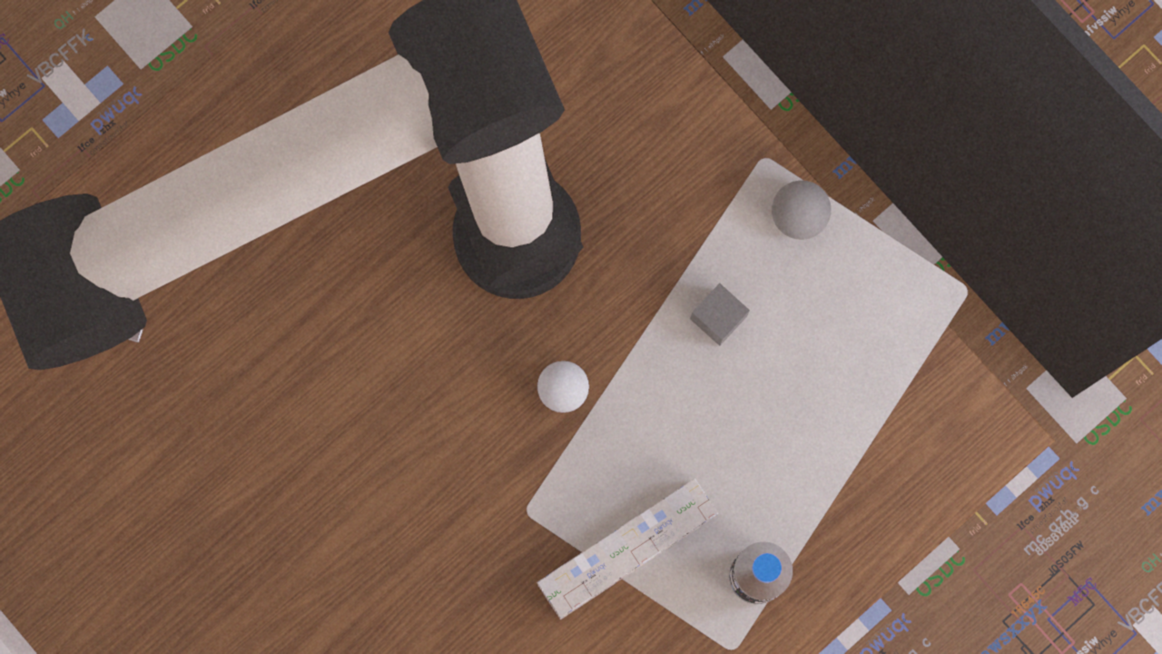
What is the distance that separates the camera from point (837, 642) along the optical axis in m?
3.66

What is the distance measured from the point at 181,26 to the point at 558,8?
3.638 feet

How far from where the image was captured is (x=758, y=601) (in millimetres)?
2702

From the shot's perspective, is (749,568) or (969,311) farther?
(969,311)

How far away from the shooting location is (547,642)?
108.22 inches

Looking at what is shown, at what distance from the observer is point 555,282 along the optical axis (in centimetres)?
278.7

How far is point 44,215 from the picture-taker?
7.000 ft

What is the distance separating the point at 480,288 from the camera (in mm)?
2812

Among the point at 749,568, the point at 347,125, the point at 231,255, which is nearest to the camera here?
the point at 347,125

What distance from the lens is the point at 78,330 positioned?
2118 millimetres

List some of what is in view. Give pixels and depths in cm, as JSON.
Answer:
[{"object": "bottle", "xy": [760, 572], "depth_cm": 261.4}, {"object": "ball", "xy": [563, 386], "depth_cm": 273.8}]

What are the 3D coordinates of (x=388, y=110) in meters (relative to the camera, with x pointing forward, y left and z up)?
(2.060, 0.159, 0.179)

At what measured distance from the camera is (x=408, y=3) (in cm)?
286.6

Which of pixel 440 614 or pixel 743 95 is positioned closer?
pixel 440 614

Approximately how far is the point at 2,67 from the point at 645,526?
155.1 cm

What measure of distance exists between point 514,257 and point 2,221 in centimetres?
67.2

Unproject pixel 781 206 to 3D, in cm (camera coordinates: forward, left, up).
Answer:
(277.2, -22.3, 13.4)

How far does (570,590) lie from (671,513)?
0.14 m
